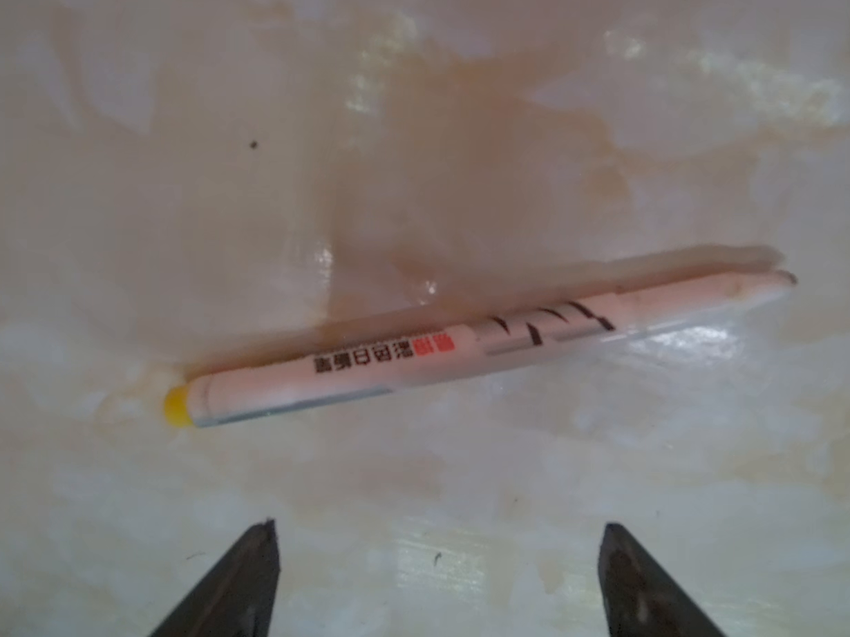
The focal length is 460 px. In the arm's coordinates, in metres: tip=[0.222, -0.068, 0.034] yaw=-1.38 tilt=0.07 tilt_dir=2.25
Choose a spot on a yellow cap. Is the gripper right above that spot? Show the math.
Yellow cap: at (177, 400)
Where the gripper would land: (445, 444)
Offset right in the image ~ -0.062 m
Offset up in the image ~ 0.015 m
Image right, in the arm's axes = (cos(yaw), sin(yaw)) = (cos(-1.38), sin(-1.38)) = (0.190, -0.982)
Image up, in the arm's axes = (-sin(yaw), cos(yaw)) = (0.982, 0.190)
Move = offset right * image right + offset up * image up = -0.062 * (0.190, -0.982) + 0.015 * (0.982, 0.190) = (0.003, 0.064) m
New position = tip + move = (0.222, -0.068) + (0.003, 0.064) = (0.225, -0.004) m
Distance to move = sqrt(0.003**2 + 0.064**2) = 0.064 m
Lined up (within 0.02 m)? 0.064 >= 0.02, so no
